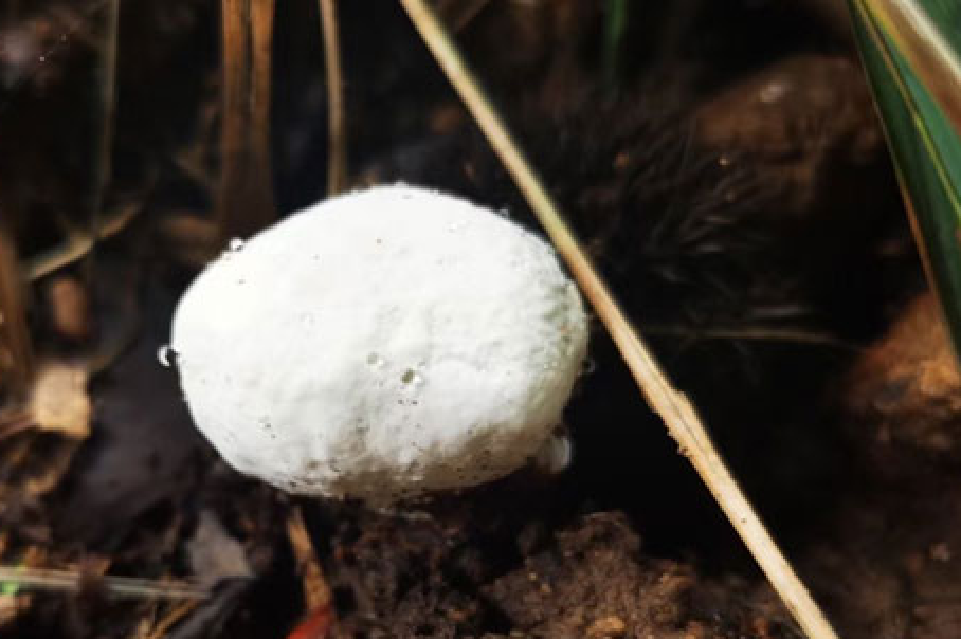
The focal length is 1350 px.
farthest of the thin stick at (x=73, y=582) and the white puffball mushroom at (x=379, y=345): the thin stick
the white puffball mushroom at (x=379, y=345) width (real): 3.9 cm
